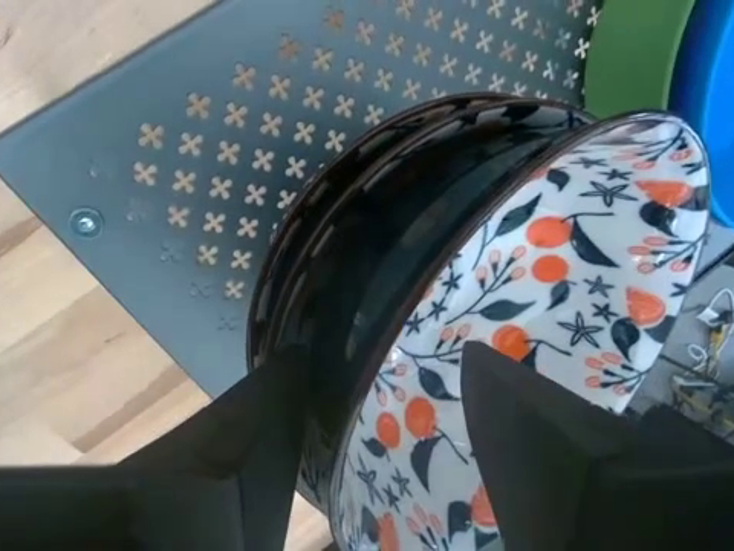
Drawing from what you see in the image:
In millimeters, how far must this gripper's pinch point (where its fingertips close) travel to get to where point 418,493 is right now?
50

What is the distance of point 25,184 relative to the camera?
131 mm

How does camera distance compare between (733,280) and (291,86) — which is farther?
(733,280)

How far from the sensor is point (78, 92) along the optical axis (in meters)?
0.129

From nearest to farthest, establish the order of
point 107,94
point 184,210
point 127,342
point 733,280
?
point 107,94
point 184,210
point 127,342
point 733,280

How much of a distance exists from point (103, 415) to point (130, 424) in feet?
0.066

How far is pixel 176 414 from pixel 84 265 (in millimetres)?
233

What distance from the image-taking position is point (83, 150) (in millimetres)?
134

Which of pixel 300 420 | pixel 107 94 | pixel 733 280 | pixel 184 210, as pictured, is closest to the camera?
pixel 300 420

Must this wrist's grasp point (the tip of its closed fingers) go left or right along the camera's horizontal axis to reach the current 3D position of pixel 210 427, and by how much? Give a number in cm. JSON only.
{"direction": "left", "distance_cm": 2.6}

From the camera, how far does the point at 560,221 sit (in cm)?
15.0

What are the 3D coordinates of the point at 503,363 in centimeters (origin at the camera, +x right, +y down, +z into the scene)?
(2.6, 1.7, 9.5)

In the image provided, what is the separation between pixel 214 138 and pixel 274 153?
2.0 centimetres

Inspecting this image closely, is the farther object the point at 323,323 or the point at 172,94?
the point at 172,94

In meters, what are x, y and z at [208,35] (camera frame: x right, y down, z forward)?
(-0.045, -0.068, 0.138)

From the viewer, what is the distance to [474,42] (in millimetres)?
177

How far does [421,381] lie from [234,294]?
0.230 feet

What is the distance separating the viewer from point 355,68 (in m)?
0.161

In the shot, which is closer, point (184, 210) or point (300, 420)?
point (300, 420)

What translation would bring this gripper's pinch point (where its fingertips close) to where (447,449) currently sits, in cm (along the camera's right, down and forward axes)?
(1.9, 3.3, 4.0)

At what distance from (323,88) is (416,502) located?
12.7 cm

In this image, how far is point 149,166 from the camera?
14.4 cm

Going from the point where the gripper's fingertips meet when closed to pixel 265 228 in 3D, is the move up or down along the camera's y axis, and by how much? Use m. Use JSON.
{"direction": "up", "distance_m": 0.035}

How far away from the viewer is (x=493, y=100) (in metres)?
0.114

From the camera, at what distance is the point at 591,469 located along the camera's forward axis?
0.205 ft

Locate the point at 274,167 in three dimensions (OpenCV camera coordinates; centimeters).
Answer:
(-3.0, -3.5, 16.1)

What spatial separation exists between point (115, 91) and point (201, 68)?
0.080 feet
